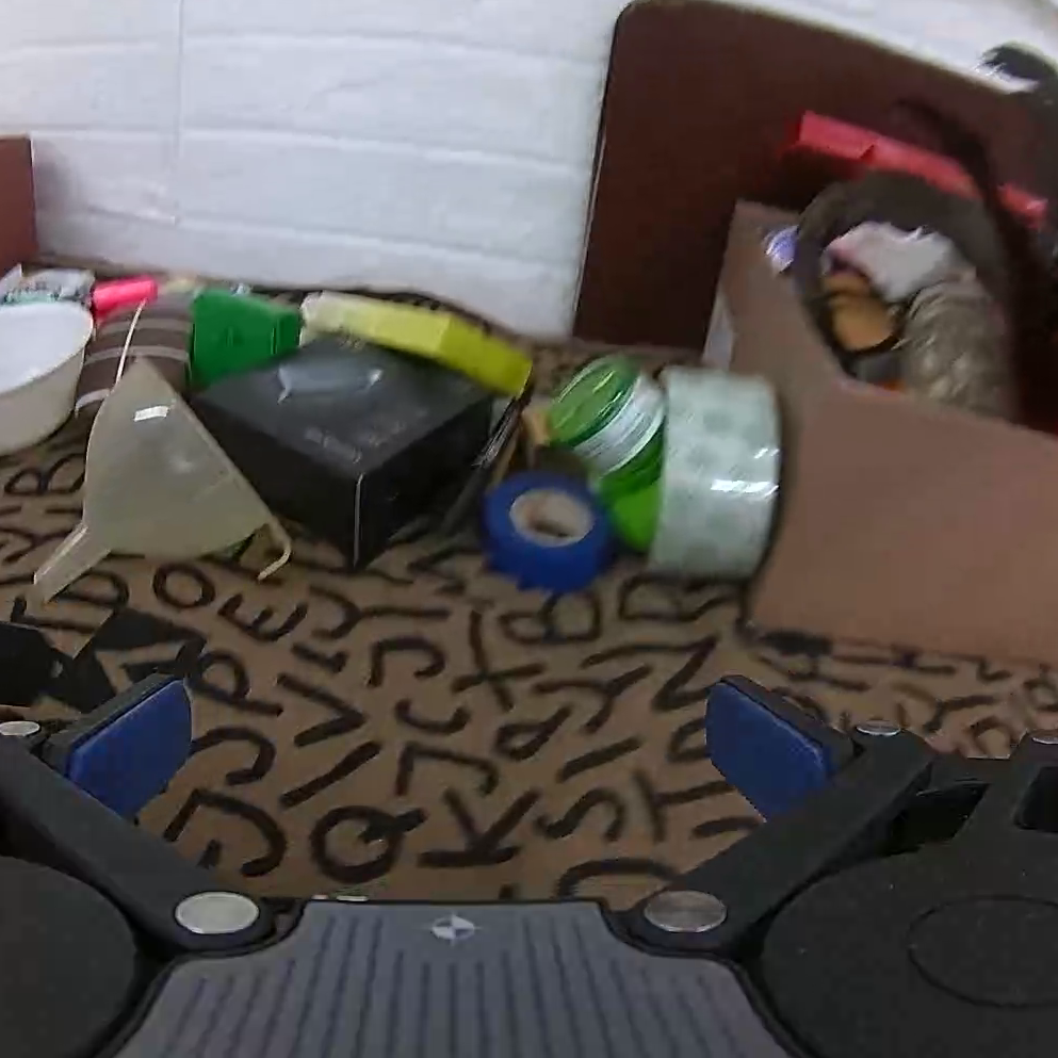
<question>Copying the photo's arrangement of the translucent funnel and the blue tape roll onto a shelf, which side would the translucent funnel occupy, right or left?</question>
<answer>left</answer>
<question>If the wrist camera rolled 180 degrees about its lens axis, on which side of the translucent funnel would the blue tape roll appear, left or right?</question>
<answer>left</answer>
